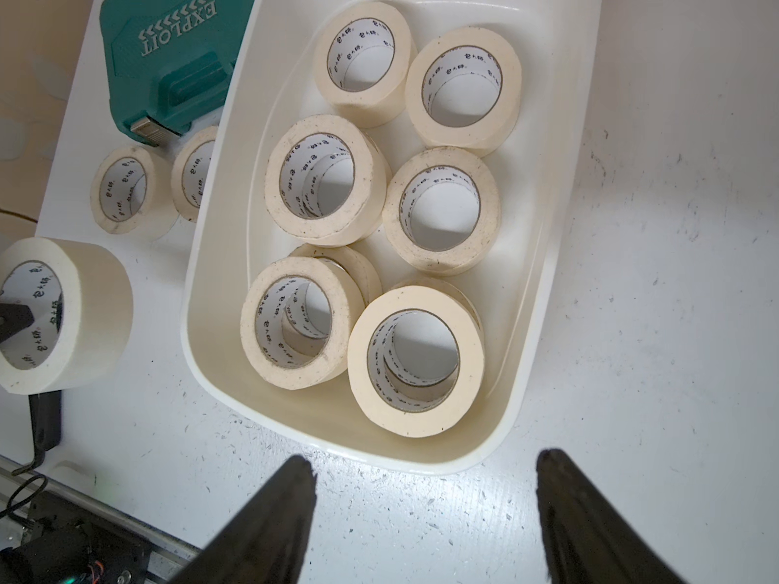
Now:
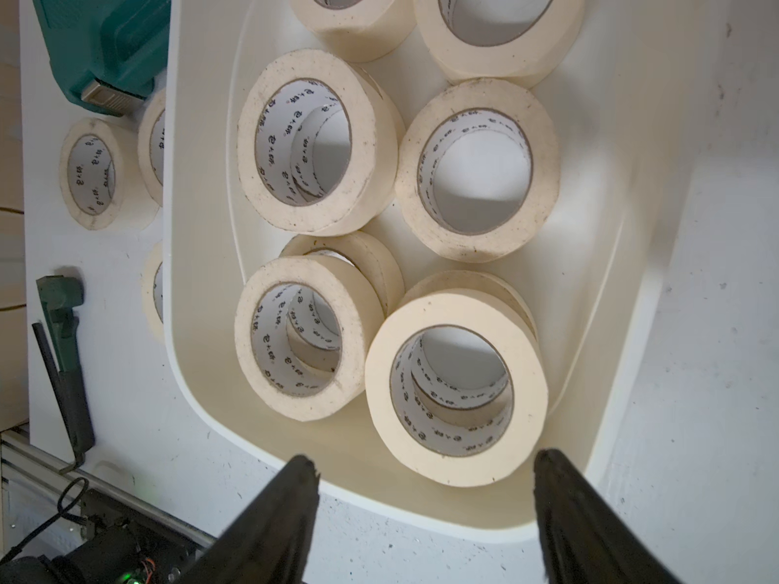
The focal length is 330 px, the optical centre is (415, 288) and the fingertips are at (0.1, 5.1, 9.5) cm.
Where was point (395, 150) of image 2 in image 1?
[384, 188]
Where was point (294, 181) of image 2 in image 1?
[304, 205]
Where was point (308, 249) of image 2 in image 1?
[310, 255]
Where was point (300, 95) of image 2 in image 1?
[318, 143]
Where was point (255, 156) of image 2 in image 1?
[279, 182]
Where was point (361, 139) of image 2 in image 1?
[362, 176]
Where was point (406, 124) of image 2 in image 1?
[393, 172]
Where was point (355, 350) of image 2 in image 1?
[342, 328]
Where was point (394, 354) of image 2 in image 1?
[373, 331]
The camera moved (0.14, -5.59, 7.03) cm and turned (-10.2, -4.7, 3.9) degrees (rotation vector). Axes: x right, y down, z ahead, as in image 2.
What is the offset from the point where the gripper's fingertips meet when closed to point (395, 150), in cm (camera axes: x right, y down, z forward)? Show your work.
In image 1: (384, 188)
Lens distortion: small
With the camera's turn undone = (384, 188) rotated by (10.2, 4.7, -3.9) degrees = (401, 122)
Shift in y = 122 - 150 = -28 px
Pixels from centre = 122 - 288 = -166 px
Depth = (focal length * move down - pixels from centre * move ahead) / shift = (330 * (-5.59) - (-166) * 7.03) / (-28) = (-1844.7 - (-1166.98)) / (-28) = -677.72 / (-28) = 24.2 cm
Right of the camera: about -1.5 cm
Down from the camera: about -9.5 cm
From the fingertips = (right, down, depth) - fingertips = (-1.5, -9.5, 24.2) - (0.1, 5.1, 9.5) = (-1.6, -14.6, 14.7) cm
If I closed now, would that point be between the fingertips? no
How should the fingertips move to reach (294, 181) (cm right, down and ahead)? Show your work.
In image 1: (304, 205)
Lens distortion: small
With the camera's turn undone = (304, 205) rotated by (10.2, 4.7, -3.9) degrees = (320, 149)
Shift in y = 149 - 181 = -32 px
Pixels from centre = 149 - 288 = -139 px
Depth = (focal length * move down - pixels from centre * move ahead) / shift = (330 * (-5.59) - (-139) * 7.03) / (-32) = (-1844.7 - (-977.17)) / (-32) = -867.53 / (-32) = 27.1 cm
Right of the camera: about -9.9 cm
Down from the camera: about -8.2 cm
From the fingertips = (right, down, depth) - fingertips = (-9.9, -8.2, 27.1) - (0.1, 5.1, 9.5) = (-10.0, -13.3, 17.6) cm
If I closed now, would that point be between the fingertips? no
